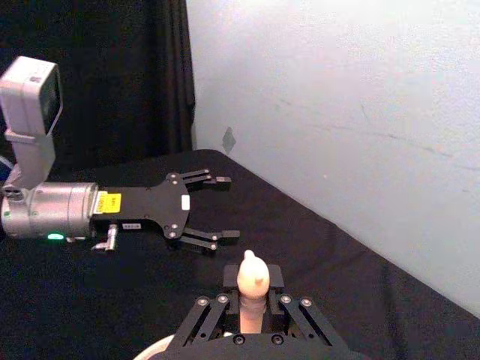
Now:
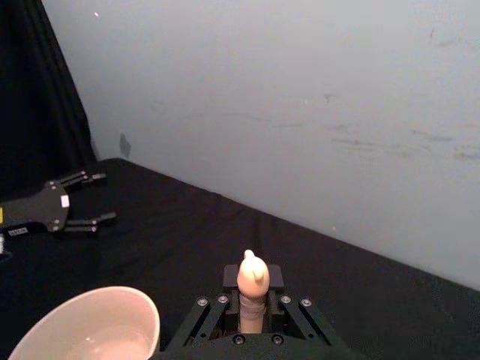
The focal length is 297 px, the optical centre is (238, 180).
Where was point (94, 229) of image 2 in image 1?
[213, 246]
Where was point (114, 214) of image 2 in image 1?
[238, 232]
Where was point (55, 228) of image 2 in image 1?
[172, 234]
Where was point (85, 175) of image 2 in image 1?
[208, 174]
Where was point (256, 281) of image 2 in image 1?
moved
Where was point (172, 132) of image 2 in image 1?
[292, 139]
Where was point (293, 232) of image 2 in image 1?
[441, 308]
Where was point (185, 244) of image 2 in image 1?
[295, 281]
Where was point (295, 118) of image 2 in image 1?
out of view
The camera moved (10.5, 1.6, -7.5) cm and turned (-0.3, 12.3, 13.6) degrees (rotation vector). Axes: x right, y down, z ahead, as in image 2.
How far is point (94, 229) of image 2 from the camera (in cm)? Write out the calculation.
In image 1: (213, 246)
Lens distortion: small
Without the rotation = (213, 246) rotated by (0.3, -12.3, -13.6) degrees = (164, 259)
Disparity in x = 164 - 94 = 70 px
Pixels from centre = 164 - 238 = -74 px
Depth = (focal length × move right - pixels from centre × move ahead) / disparity = (297 × 10.5 - (-74) × (-7.5)) / 70 = (3118.5 - 555) / 70 = 2563.5 / 70 = 36.6 cm
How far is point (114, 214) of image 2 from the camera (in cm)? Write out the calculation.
In image 1: (238, 232)
Lens distortion: small
Without the rotation = (238, 232) rotated by (0.3, -12.3, -13.6) degrees = (186, 238)
Disparity in x = 186 - 114 = 72 px
Pixels from centre = 186 - 238 = -52 px
Depth = (focal length × move right - pixels from centre × move ahead) / disparity = (297 × 10.5 - (-52) × (-7.5)) / 72 = (3118.5 - 390) / 72 = 2728.5 / 72 = 37.9 cm
